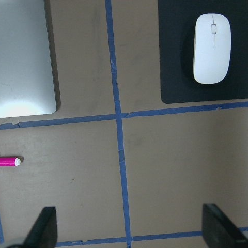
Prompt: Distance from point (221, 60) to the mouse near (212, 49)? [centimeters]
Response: 2.4 cm

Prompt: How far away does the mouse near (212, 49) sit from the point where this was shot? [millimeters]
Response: 395 mm

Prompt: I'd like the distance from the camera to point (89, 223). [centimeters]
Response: 45.7 cm

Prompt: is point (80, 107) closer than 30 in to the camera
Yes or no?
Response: yes

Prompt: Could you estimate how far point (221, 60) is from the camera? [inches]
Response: 15.7 in

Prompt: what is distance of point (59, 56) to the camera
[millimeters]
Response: 406 mm

